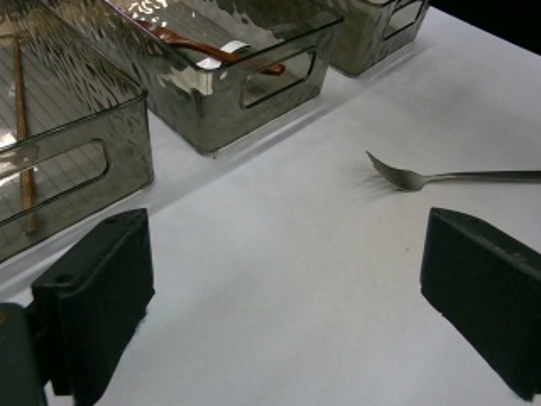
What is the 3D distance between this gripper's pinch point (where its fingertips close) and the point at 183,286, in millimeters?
131

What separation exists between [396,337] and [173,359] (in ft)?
0.428

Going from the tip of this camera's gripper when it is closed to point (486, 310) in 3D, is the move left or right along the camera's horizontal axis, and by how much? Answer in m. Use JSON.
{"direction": "right", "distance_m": 0.039}

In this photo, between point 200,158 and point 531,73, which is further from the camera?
point 531,73

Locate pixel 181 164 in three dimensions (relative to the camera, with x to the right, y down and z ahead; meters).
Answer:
(-0.069, -0.030, 0.284)

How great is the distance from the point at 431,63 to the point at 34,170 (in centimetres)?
43.1

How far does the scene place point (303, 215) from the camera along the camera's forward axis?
26.9 centimetres

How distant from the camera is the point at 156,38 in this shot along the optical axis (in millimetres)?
254

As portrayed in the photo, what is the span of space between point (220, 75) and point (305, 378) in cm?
19.1

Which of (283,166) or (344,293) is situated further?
(283,166)

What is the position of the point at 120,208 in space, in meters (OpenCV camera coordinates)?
(-0.104, 0.004, 0.250)

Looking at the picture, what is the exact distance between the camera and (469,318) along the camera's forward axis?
82 millimetres

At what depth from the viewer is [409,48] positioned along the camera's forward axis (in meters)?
0.458

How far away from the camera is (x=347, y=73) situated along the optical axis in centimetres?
39.6

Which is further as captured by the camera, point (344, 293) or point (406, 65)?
point (406, 65)

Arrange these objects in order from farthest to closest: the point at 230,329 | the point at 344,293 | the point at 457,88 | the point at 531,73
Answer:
the point at 531,73 → the point at 457,88 → the point at 344,293 → the point at 230,329

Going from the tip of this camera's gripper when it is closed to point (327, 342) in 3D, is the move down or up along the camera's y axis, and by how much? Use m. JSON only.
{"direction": "down", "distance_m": 0.073}

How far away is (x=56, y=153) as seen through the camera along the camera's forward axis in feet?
0.621

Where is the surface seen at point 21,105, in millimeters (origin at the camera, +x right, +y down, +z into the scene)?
(-206, -80, 294)

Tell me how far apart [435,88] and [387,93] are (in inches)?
2.45

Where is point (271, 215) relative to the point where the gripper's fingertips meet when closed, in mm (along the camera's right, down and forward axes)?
(-5, 2, 151)

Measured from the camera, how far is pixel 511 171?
33.4 centimetres

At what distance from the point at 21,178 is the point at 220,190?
0.456ft

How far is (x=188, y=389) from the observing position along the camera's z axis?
187 mm

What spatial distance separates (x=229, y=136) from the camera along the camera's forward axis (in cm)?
29.4

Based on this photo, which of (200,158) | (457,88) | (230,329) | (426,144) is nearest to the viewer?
(230,329)

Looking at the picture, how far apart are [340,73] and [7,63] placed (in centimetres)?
32.8
